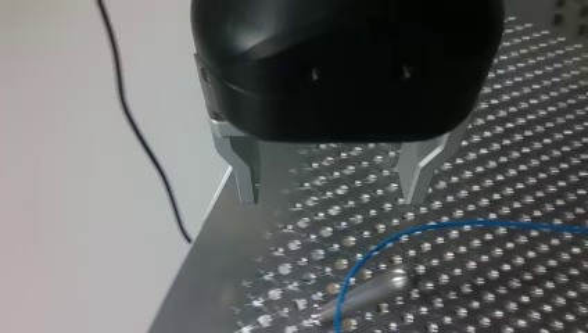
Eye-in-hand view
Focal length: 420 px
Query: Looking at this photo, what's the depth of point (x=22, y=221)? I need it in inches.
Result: That's 12 in.
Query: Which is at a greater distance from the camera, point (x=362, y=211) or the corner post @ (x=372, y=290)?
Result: Point (x=362, y=211) is deeper.
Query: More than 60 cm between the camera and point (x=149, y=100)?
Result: No.
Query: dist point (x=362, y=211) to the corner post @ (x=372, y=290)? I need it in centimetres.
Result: Around 15 cm.
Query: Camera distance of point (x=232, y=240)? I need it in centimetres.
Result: The camera is 32 cm from point (x=232, y=240).
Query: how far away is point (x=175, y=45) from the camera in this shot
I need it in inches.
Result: Approximately 15 in.
